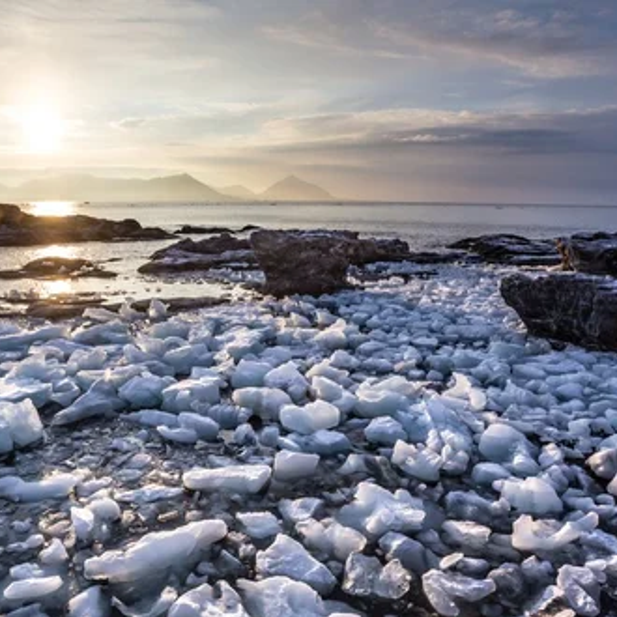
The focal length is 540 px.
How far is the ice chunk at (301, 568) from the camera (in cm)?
241.4
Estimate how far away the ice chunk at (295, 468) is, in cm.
325.0
